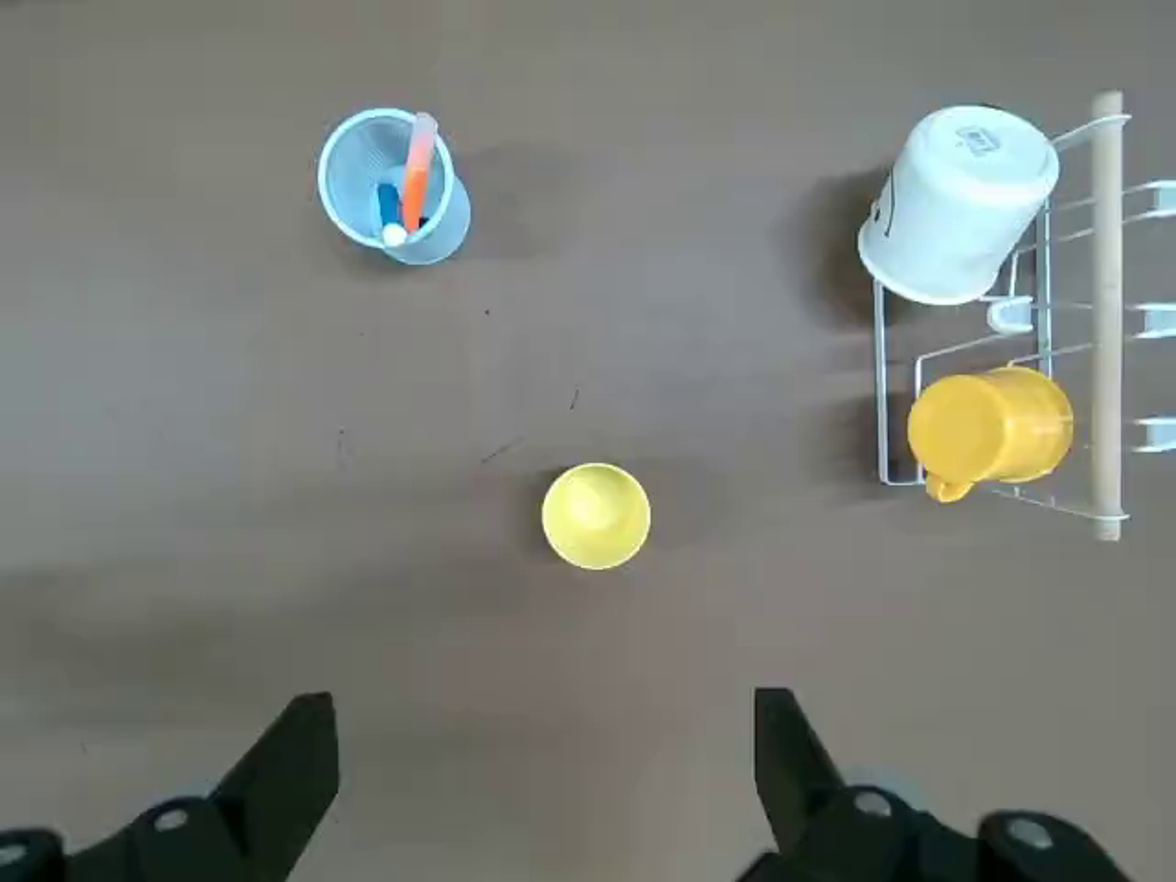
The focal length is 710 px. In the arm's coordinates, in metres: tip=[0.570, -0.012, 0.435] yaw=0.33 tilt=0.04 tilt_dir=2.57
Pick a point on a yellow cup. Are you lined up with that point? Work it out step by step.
Yellow cup: pixel (596, 515)
Spot straight below the gripper: (594, 473)
Offset right in the picture ~ 0.000 m
Offset up in the picture ~ -0.034 m
Picture right, in the arm's axes = (cos(yaw), sin(yaw)) = (cos(0.33), sin(0.33)) = (0.946, 0.324)
Picture up, in the arm's axes = (-sin(yaw), cos(yaw)) = (-0.324, 0.946)
Move = offset right * picture right + offset up * picture up = 0.000 * (0.946, 0.324) + (-0.034) * (-0.324, 0.946) = (0.011, -0.032) m
Target = tip + move = (0.570, -0.012) + (0.011, -0.032) = (0.581, -0.044) m
Distance to move = sqrt(0.011**2 + (-0.032)**2) = 0.034 m
Lined up (within 0.02 m)? 0.034 >= 0.02, so no
